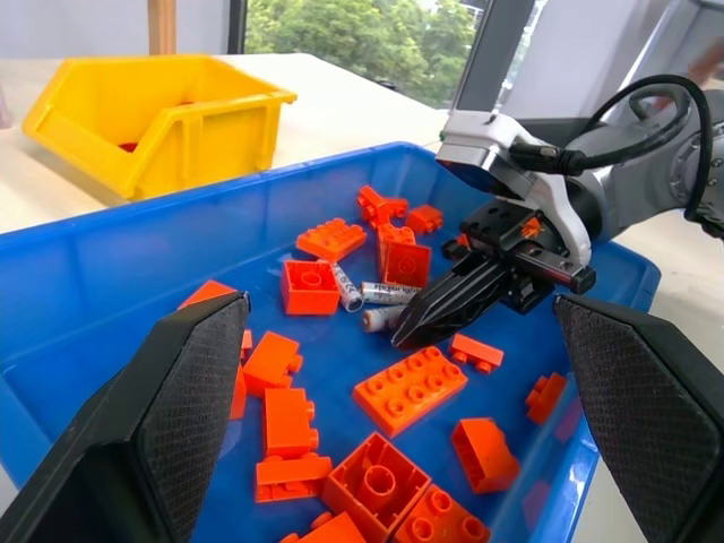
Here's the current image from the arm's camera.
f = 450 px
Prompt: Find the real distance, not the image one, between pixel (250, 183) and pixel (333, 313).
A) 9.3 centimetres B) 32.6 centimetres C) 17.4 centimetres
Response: A) 9.3 centimetres

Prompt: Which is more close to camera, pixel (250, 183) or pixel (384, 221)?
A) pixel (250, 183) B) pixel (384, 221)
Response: A) pixel (250, 183)

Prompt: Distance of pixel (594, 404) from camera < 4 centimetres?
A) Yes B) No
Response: B) No

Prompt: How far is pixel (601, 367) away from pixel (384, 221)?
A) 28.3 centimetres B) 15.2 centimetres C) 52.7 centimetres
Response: A) 28.3 centimetres

